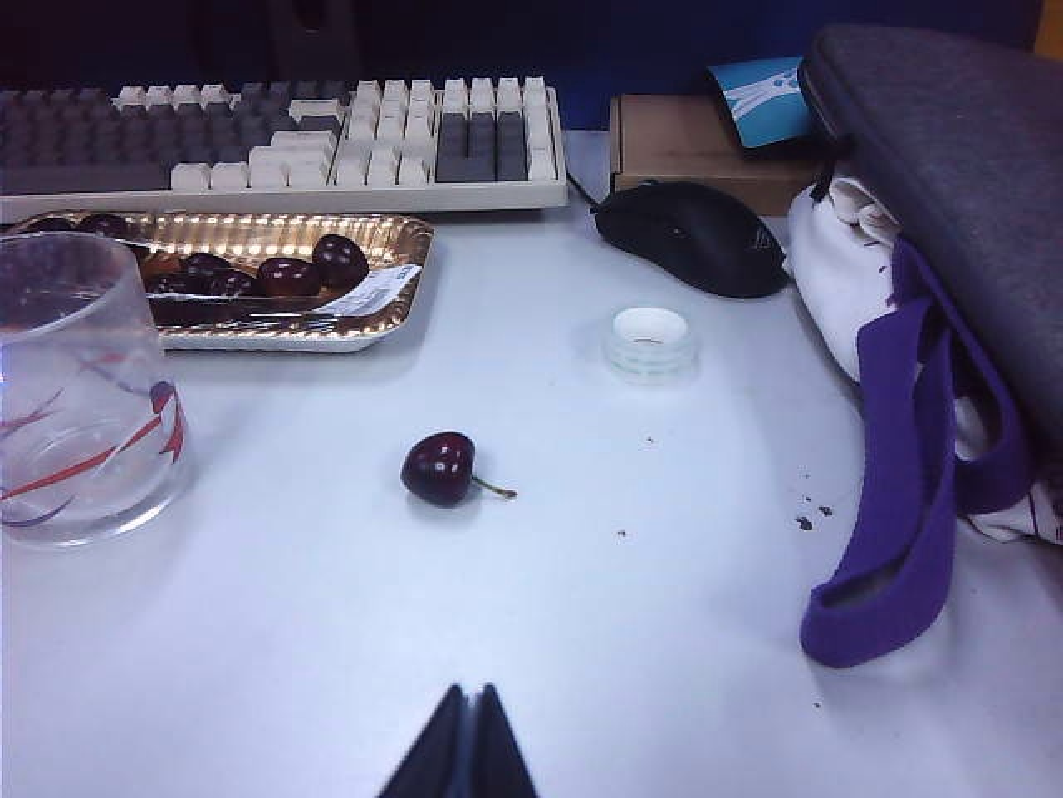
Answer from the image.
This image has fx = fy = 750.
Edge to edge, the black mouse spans 5.6 centimeters.
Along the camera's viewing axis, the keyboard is 50.0 centimeters out.
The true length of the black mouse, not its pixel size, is 11.9 centimeters.
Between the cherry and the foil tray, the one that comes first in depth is the cherry.
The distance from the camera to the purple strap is 25.5 centimeters.
